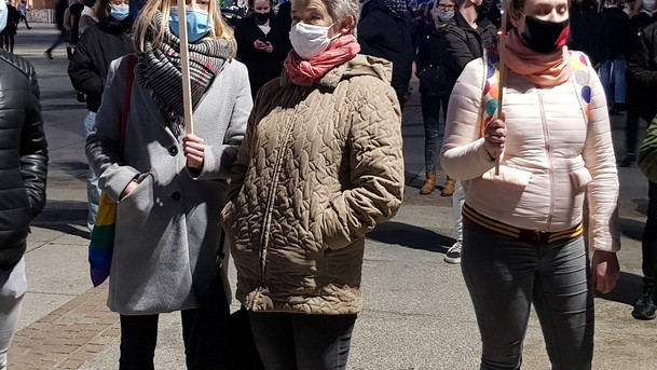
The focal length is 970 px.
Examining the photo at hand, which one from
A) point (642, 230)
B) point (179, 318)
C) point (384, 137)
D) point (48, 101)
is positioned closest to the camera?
point (384, 137)

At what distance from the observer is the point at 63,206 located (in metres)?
9.19

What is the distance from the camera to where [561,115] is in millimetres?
3579

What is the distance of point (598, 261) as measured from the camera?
12.0 feet

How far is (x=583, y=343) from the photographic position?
12.2ft

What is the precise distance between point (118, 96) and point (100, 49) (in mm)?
3681

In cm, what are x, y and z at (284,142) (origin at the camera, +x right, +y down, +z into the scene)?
(-15, -14, 331)

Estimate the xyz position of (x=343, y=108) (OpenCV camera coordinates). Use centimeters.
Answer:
(5, -26, 330)

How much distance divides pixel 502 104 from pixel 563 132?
0.28 m

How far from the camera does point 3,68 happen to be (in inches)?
143

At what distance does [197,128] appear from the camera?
3766 millimetres

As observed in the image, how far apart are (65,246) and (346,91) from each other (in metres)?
4.92

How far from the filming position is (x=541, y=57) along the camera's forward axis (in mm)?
3565

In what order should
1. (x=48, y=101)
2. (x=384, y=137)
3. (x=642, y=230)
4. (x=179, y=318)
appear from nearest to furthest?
(x=384, y=137)
(x=179, y=318)
(x=642, y=230)
(x=48, y=101)

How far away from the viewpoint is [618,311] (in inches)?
240

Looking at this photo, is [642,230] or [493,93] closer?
[493,93]

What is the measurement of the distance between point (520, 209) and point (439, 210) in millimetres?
5474

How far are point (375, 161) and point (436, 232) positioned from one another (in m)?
5.08

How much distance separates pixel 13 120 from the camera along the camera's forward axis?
3595 mm

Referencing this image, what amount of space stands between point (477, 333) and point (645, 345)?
942 mm

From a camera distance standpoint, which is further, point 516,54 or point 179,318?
point 179,318

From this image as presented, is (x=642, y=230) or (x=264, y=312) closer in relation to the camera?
(x=264, y=312)

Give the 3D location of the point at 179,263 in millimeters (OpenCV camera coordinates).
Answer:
(-555, 292, 3697)
